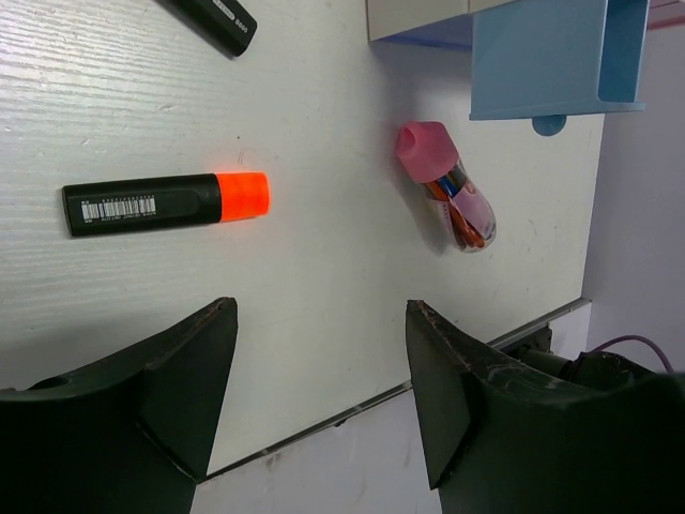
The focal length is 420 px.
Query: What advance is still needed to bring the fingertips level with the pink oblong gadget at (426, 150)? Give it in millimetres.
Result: 185
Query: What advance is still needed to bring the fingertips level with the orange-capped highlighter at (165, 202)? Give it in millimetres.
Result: 76
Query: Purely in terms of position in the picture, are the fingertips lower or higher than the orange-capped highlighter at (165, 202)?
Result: lower
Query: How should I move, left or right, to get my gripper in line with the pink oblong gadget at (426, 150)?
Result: right
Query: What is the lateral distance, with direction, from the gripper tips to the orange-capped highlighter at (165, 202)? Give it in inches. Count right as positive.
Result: -3.2
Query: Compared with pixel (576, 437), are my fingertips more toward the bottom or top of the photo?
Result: top
